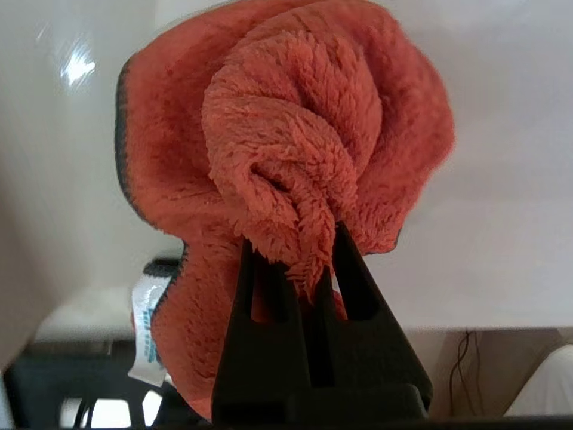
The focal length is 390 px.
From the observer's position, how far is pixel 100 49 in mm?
170

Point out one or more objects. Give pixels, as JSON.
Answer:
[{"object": "red-orange towel", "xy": [286, 131]}]

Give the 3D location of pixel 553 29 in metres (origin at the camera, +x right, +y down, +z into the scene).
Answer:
(0.114, -0.080, 0.171)

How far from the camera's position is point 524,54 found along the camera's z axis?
0.574ft

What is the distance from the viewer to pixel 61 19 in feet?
0.534

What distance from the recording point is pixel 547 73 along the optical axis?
7.02 inches

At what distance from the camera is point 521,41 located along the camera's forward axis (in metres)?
0.173

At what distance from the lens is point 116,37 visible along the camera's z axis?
0.553ft

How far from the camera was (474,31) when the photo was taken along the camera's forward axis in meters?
0.171

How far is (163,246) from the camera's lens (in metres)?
0.219
